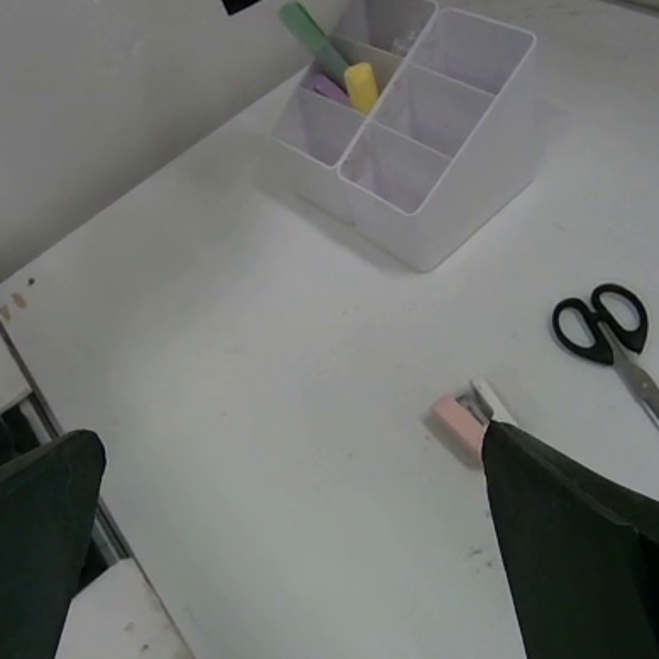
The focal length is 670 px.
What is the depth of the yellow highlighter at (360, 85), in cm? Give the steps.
Actual size: about 3.8 cm
Opposite edges: (356, 65), (367, 111)
Size in the image = sqrt((367 - 356)^2 + (111 - 65)^2) = 47 px
Distance = focal length * actual size / size in the image = 670 * 3.8 / 47 = 54.2 cm
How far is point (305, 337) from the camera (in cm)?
55.7
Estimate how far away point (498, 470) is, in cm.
13.7
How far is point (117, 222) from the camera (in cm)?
71.6
